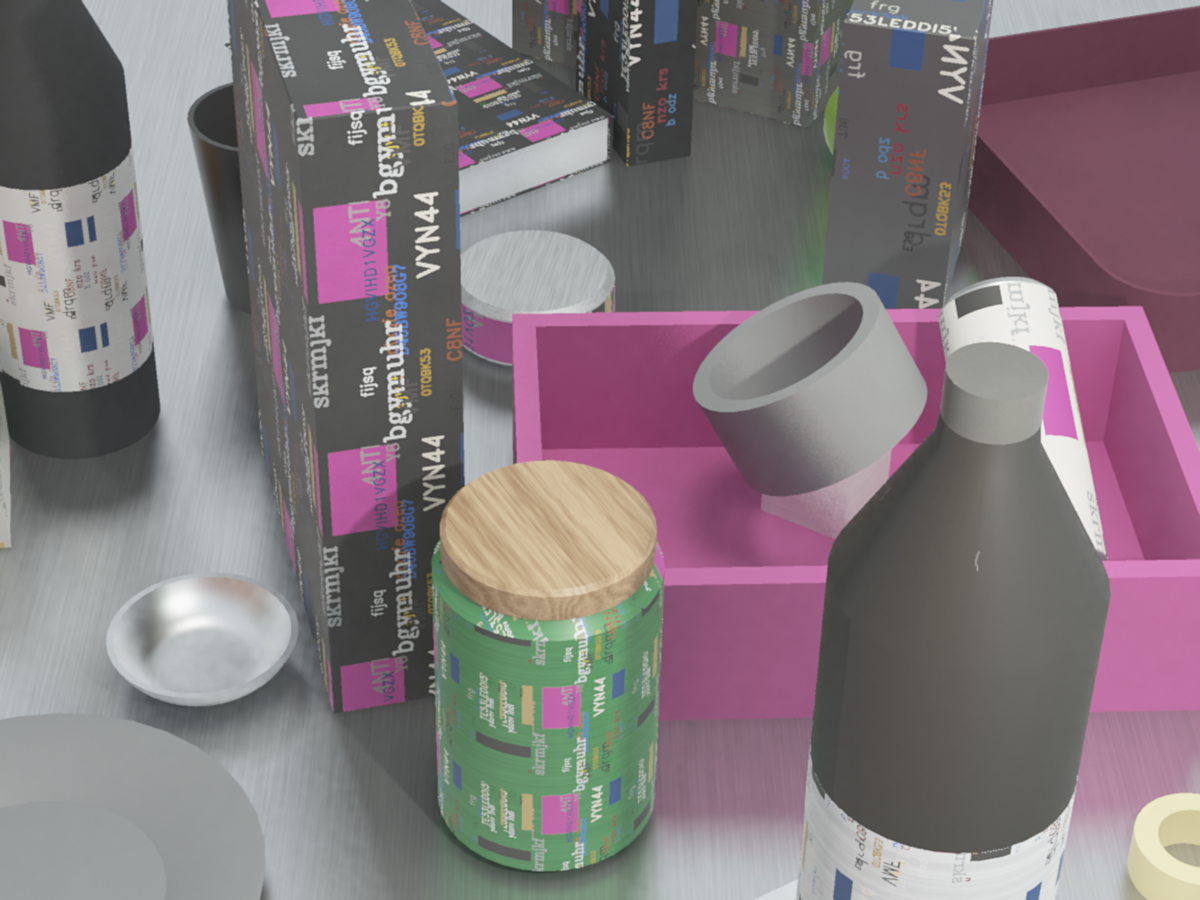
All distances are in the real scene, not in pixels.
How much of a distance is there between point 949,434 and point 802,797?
0.33 m

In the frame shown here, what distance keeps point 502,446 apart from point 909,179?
251 millimetres

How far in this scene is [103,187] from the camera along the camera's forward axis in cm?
112.5

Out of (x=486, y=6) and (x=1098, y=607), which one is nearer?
(x=1098, y=607)

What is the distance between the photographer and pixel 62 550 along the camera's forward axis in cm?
114.6

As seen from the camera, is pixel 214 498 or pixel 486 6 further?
pixel 486 6

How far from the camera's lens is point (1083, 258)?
128.3 cm

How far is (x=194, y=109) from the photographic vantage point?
1.26 metres

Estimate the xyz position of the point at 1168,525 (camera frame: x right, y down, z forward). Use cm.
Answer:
(25.3, 3.4, 110.9)

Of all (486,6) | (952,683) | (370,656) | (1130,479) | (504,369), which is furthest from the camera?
(486,6)

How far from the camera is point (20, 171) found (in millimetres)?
1105

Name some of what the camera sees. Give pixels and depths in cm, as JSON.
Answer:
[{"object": "box", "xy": [905, 146], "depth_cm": 125.7}, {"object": "jar", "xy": [547, 664], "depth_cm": 91.8}]

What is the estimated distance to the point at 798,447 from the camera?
3.522 feet

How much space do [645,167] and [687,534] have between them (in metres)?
0.34

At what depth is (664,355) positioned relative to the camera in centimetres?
117.9

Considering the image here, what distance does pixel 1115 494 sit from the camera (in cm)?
118.9

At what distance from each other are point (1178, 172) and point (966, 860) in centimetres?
73.5

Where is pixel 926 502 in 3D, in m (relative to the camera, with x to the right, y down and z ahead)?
(0.097, 0.016, 0.743)
